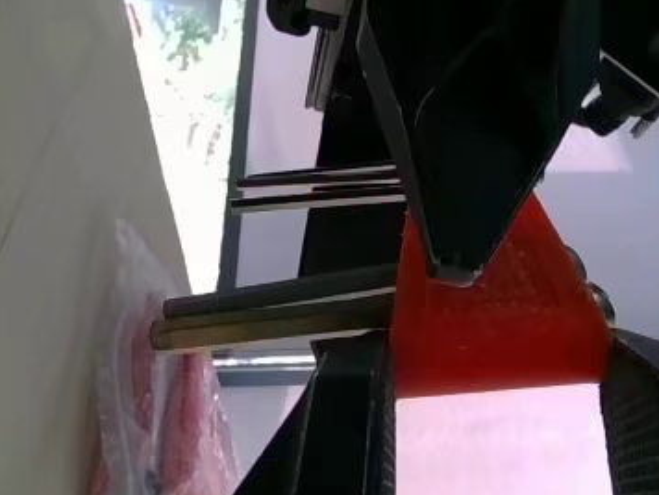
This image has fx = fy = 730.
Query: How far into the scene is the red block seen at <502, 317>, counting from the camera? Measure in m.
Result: Roughly 0.094 metres from the viewpoint.
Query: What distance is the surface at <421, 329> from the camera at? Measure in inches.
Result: The camera is 3.7 inches from the surface at <421, 329>.
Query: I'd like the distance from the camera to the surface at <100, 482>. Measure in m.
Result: Looks like 0.422 metres.
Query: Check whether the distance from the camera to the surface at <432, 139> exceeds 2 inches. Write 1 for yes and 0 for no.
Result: 1
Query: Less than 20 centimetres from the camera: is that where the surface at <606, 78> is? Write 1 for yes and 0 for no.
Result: 1
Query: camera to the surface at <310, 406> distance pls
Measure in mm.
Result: The surface at <310, 406> sits about 75 millimetres away.
